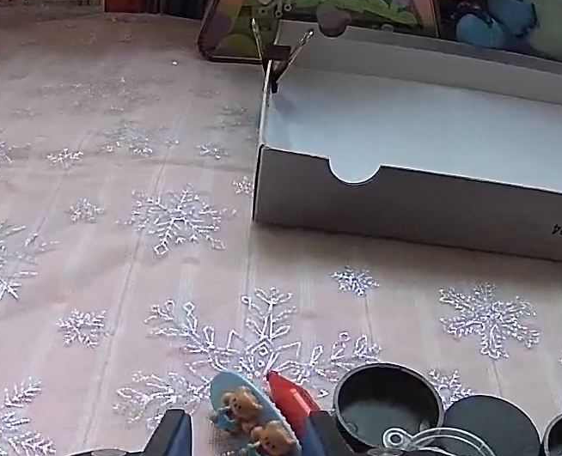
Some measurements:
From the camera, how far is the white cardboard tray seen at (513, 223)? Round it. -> 26 centimetres.
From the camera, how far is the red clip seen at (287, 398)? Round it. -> 18 centimetres.
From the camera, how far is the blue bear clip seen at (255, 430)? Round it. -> 17 centimetres.
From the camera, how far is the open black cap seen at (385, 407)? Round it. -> 19 centimetres.
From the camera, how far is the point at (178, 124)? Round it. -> 35 centimetres.
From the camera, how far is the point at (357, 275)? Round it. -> 25 centimetres.
